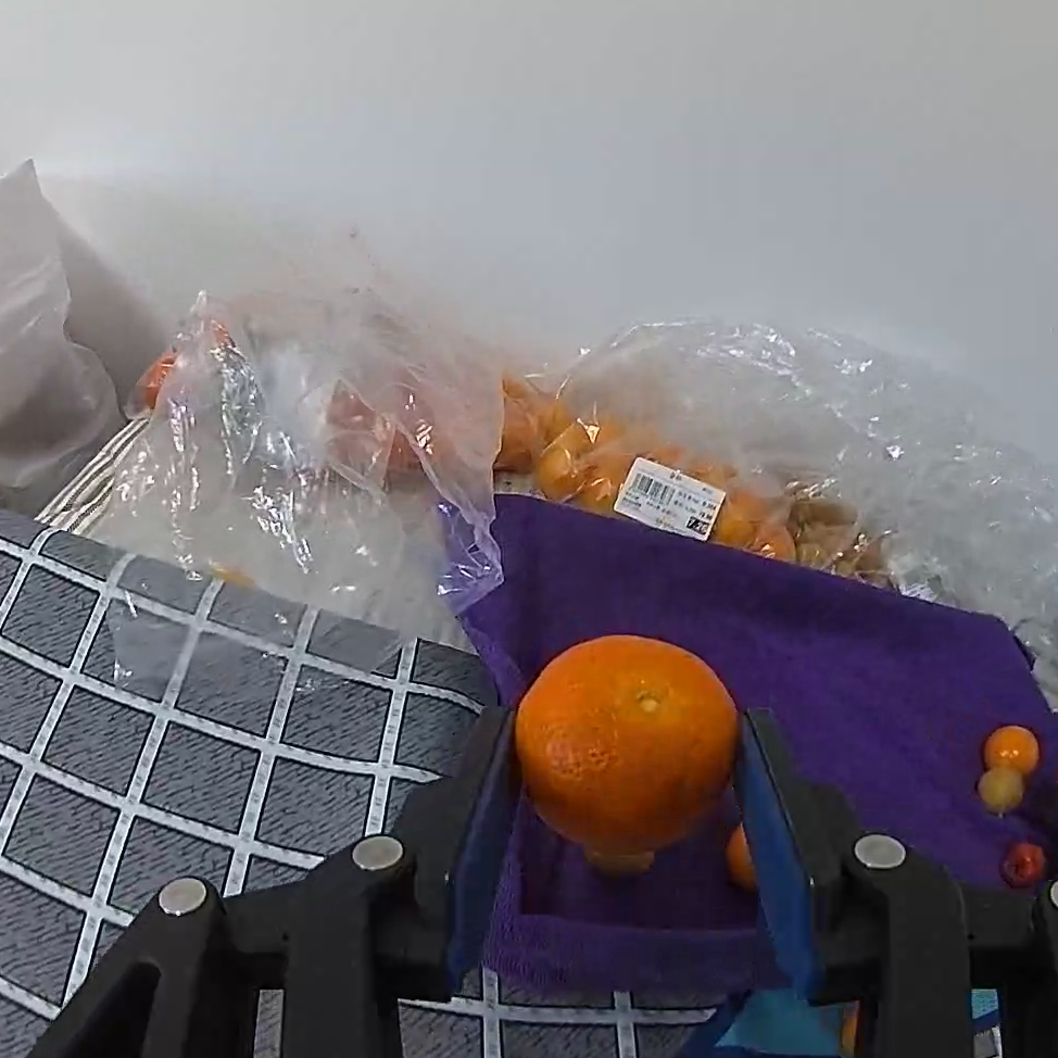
Suppose a sheet of paper hides the photo's right half. Would most of the purple towel at (886, 692) be hidden?
=> yes
To slide the purple towel at (886, 692) to the nearest side edge of the photo, which way should it move, right or left?
=> right
